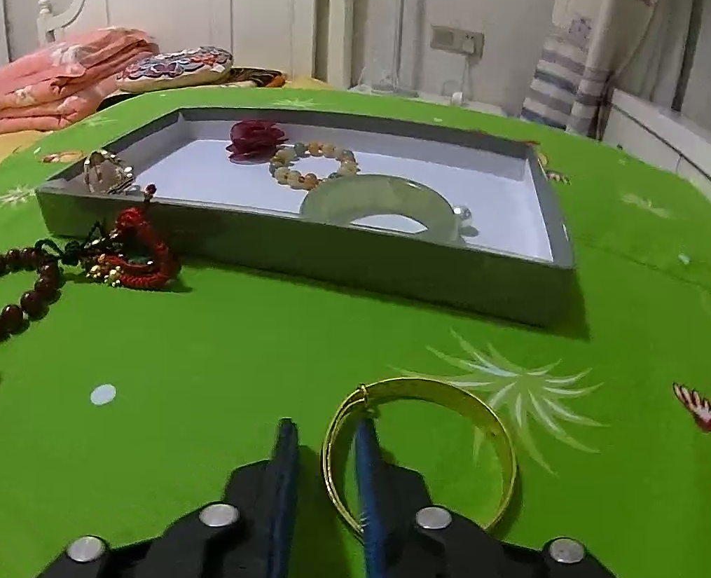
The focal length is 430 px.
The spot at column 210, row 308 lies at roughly 17.6cm from the camera.
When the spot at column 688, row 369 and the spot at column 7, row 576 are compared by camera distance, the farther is the spot at column 688, row 369.
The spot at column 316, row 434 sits 13.1cm from the camera.
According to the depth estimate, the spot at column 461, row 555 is 6.3cm from the camera.
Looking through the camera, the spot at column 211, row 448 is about 12.3cm away.
